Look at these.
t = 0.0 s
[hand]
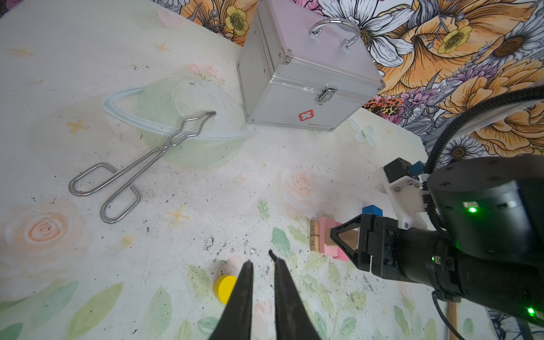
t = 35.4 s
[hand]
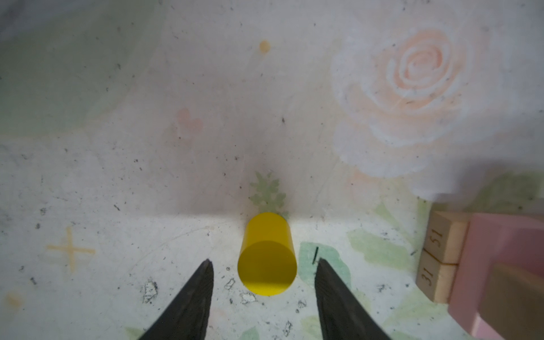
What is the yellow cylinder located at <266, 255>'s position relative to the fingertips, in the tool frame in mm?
From the current fingertip position, the yellow cylinder located at <266, 255> is reached by moving 2 millimetres right, 8 millimetres up and 4 millimetres forward.
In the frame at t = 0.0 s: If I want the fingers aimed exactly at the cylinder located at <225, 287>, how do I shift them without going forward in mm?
To center the cylinder located at <225, 287> on the tool axis, the gripper moves 49 millimetres left and 155 millimetres down.
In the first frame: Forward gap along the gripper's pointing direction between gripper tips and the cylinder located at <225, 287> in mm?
Depth-wise, along the approach, the cylinder located at <225, 287> lies in front of the fingers by 92 millimetres.
